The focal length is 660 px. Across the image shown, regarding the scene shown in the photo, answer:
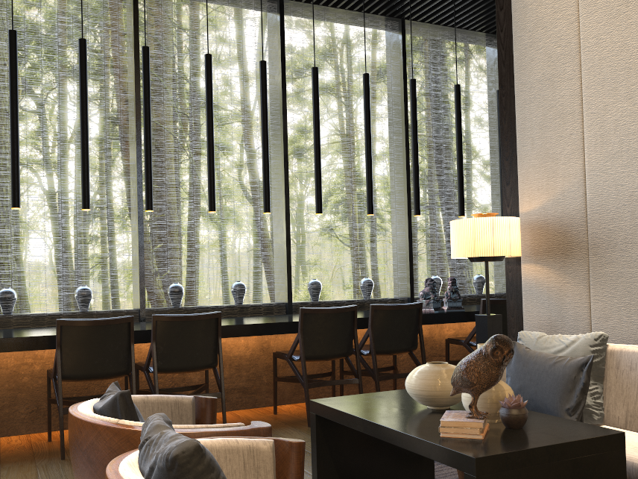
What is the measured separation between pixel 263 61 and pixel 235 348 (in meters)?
2.36

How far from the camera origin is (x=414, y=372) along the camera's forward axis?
2.45 metres

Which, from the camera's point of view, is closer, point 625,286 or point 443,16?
point 625,286

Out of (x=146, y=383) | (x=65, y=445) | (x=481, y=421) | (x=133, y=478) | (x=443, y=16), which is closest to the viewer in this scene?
(x=133, y=478)

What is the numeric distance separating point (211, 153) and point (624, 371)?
3474 mm

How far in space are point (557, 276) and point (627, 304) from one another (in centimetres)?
45

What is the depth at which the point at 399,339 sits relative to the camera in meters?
5.01

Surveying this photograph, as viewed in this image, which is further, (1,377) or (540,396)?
(1,377)

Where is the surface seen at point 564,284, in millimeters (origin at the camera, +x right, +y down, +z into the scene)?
(1299, 240, 3516)

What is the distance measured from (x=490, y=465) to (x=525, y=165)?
2.36 metres

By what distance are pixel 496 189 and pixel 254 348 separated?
417cm

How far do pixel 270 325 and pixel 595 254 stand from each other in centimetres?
247

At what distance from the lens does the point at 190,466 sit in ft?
4.23

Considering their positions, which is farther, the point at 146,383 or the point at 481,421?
the point at 146,383

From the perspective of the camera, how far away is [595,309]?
3.34 metres

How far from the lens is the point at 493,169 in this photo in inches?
331

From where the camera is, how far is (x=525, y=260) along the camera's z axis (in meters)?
3.77

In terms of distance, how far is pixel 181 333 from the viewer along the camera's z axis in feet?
13.9

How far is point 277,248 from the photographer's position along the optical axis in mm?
6795

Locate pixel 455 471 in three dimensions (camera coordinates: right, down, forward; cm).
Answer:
(71, 120, 339)

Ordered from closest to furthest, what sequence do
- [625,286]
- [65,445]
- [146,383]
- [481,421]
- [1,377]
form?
[481,421]
[625,286]
[65,445]
[1,377]
[146,383]

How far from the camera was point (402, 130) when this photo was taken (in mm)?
7567

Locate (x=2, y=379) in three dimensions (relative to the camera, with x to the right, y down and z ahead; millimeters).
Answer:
(-2177, 961, 4455)
